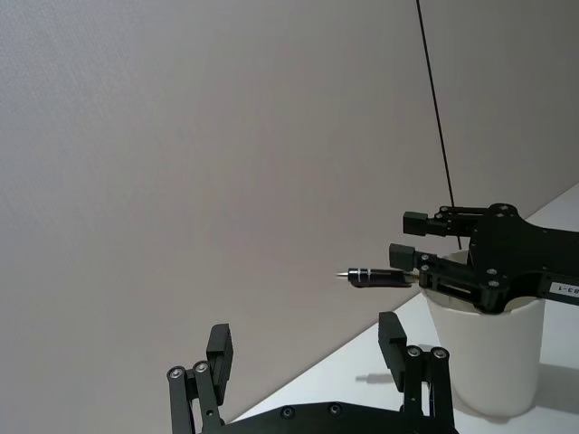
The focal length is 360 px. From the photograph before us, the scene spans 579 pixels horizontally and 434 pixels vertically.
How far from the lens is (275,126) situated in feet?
1.15

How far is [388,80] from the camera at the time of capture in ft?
1.36

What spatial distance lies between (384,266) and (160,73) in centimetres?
32.1

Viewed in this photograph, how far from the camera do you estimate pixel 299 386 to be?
37.6 cm

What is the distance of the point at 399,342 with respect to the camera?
157 millimetres

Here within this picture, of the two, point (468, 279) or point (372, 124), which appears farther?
point (372, 124)

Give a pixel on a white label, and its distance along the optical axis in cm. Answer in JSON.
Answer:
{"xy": [565, 289], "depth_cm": 20.5}

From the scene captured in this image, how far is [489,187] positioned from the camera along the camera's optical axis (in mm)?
519

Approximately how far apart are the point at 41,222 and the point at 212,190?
134 mm

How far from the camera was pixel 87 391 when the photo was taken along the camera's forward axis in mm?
291

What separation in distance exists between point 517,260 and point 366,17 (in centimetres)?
30.5

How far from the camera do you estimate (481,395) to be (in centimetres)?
27.8

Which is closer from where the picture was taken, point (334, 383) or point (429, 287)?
point (429, 287)

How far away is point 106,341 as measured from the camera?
0.966ft

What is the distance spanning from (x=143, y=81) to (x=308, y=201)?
190 mm

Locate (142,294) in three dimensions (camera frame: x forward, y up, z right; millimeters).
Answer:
(305, -71, -128)

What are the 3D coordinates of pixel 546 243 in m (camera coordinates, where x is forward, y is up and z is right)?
(0.220, -0.020, 0.159)

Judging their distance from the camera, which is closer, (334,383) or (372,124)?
(334,383)
